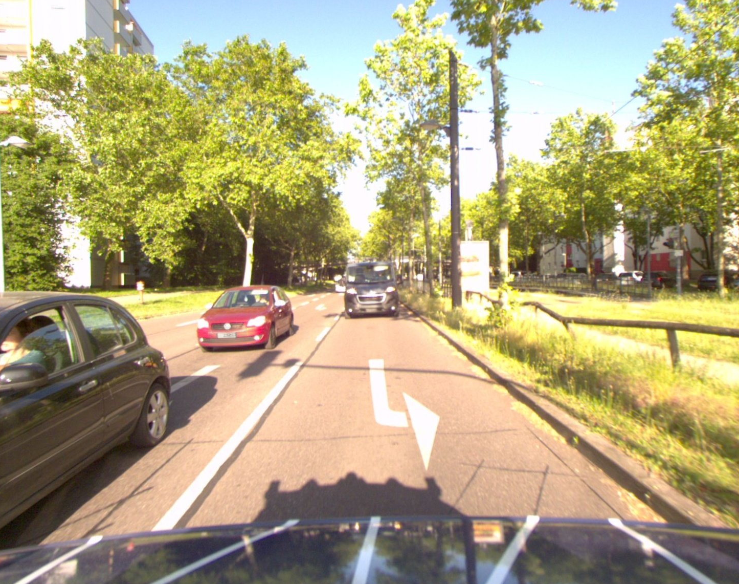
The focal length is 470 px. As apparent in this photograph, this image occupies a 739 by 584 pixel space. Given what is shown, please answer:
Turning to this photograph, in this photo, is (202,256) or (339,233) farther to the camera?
(339,233)

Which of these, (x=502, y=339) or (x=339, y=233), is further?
(x=339, y=233)

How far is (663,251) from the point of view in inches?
2493

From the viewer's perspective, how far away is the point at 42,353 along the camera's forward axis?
10.9 ft

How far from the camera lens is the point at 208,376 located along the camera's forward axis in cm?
840

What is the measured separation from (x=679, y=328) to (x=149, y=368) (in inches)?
474

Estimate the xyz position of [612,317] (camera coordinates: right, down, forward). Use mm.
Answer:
(7531, 772, 14278)

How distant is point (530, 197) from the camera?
133 feet

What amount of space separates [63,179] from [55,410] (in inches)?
1336

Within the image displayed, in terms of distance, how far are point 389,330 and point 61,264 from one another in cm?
2484

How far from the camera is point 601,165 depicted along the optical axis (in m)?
29.3

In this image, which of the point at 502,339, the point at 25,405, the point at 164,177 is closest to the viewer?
the point at 25,405

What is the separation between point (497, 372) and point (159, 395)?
4.69 m

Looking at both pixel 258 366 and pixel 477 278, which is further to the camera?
pixel 477 278

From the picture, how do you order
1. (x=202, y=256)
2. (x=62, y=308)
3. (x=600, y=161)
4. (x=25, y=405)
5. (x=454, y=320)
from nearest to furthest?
(x=25, y=405), (x=454, y=320), (x=62, y=308), (x=600, y=161), (x=202, y=256)

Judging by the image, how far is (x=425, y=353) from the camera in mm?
9981

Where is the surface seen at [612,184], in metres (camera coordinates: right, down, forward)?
(16.89, -7.46, 31.85)

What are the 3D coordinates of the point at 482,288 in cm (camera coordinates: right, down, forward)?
(456, -16, 1859)

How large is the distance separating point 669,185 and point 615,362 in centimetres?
3108

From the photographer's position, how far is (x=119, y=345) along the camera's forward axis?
4186mm

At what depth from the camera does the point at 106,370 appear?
3.98 metres

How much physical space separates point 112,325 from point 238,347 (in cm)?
569

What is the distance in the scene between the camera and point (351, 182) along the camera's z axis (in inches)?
1452
